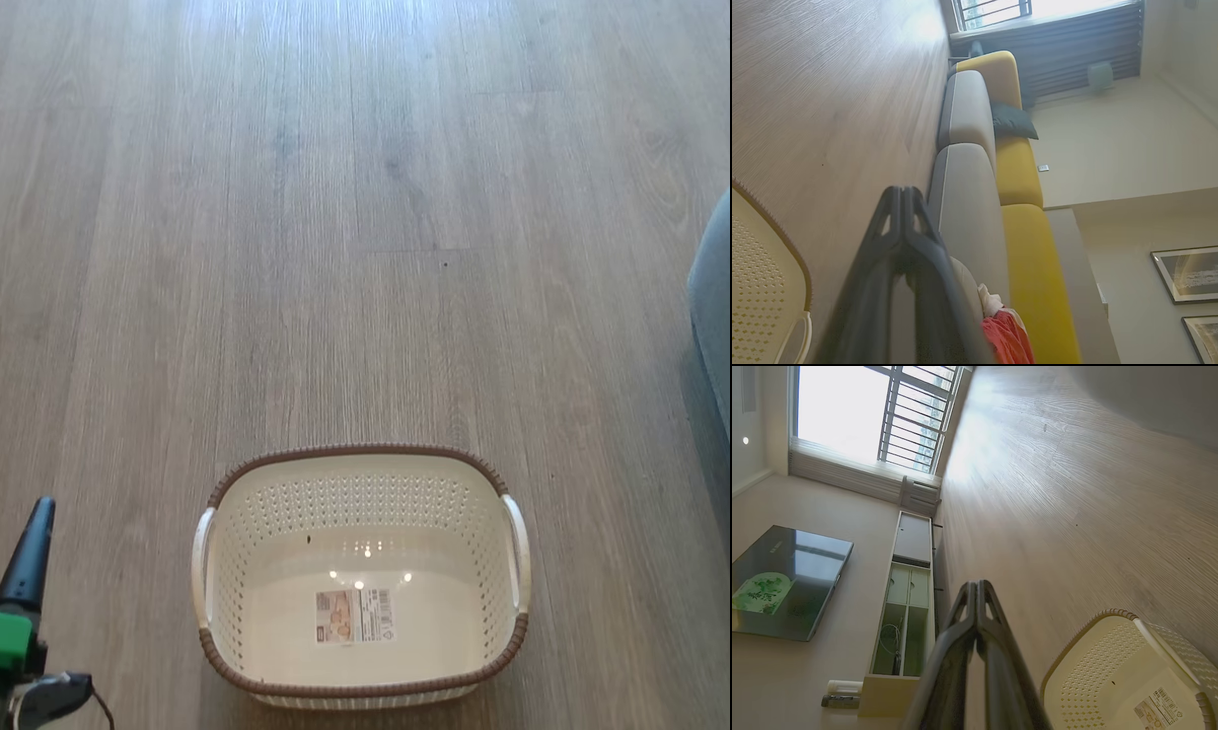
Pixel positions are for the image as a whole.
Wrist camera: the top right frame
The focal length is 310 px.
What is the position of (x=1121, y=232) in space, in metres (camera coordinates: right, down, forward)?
(1.250, 0.436, 3.025)

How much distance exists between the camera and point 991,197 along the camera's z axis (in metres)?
1.71

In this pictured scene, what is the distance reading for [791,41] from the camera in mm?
700

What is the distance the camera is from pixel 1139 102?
149.48 inches

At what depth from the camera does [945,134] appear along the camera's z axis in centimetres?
208.1

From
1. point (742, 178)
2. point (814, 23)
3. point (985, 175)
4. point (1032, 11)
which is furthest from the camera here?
point (1032, 11)

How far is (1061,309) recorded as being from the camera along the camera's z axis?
1754mm

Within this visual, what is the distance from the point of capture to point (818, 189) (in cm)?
74.8

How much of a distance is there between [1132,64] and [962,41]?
2.06 meters

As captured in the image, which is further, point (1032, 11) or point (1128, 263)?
point (1032, 11)

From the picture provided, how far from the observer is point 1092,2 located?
12.648 ft

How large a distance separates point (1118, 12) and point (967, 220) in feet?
11.26

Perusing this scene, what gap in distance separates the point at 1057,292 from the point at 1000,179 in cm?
90.6

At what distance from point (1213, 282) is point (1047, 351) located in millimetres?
1796

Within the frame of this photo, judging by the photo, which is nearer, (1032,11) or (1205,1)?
(1205,1)

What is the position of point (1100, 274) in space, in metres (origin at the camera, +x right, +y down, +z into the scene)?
(0.991, 0.738, 2.797)

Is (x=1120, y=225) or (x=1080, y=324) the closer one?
(x=1080, y=324)

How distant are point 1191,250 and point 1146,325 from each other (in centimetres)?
79.8

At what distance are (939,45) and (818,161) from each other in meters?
2.47

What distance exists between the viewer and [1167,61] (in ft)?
13.53

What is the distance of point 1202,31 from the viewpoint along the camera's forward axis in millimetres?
3514

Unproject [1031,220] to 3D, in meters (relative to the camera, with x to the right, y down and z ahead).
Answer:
(0.354, 0.244, 2.172)

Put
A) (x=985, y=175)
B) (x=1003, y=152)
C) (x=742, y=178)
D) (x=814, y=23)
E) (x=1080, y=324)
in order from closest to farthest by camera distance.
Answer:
1. (x=742, y=178)
2. (x=814, y=23)
3. (x=985, y=175)
4. (x=1080, y=324)
5. (x=1003, y=152)
